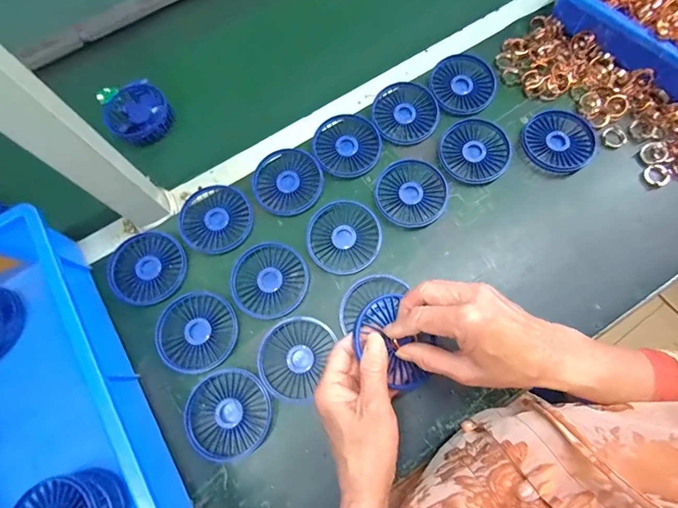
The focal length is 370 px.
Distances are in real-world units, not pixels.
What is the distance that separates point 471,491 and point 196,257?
37.0 cm

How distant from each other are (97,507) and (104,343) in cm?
14.9

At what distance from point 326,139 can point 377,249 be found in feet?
0.533

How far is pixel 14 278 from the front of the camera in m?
0.479

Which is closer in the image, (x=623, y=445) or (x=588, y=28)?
(x=623, y=445)

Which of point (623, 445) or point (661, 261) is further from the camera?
point (661, 261)

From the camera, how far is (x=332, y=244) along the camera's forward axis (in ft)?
1.465

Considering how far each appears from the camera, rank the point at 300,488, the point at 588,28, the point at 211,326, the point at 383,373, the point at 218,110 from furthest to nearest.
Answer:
1. the point at 218,110
2. the point at 588,28
3. the point at 211,326
4. the point at 300,488
5. the point at 383,373

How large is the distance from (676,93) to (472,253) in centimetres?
32.9

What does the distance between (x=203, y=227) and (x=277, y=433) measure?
0.825 ft

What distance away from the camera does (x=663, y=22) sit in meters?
0.419

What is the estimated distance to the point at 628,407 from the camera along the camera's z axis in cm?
27.3

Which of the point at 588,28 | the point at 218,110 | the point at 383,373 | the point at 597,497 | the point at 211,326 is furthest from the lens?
the point at 218,110

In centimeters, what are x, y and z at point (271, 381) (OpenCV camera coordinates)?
(-7.1, 13.6, 40.4)

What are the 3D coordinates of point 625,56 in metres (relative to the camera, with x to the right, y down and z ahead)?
(0.378, -0.260, 0.469)

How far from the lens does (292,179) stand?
1.560ft

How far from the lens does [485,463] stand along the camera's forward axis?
0.262 m

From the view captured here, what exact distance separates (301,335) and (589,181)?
1.308ft

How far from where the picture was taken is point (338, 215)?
1.478 feet

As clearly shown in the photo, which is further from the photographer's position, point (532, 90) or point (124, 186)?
point (532, 90)

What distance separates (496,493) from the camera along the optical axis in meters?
0.241

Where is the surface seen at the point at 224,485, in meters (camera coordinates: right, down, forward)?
(-0.116, 0.236, 0.391)

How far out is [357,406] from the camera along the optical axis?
0.310m
